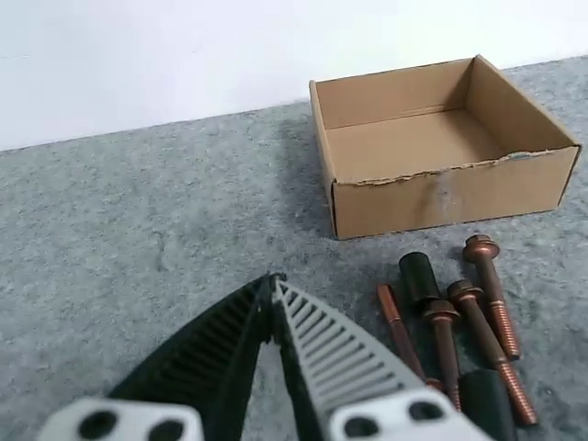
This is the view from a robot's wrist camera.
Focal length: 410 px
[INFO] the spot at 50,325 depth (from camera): 26.2 cm
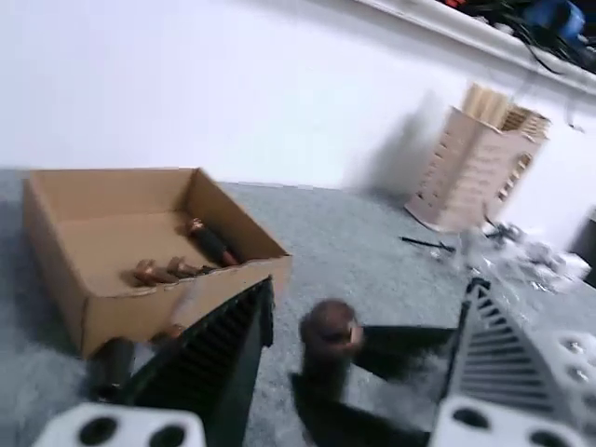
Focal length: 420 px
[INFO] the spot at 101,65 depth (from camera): 39.7 cm
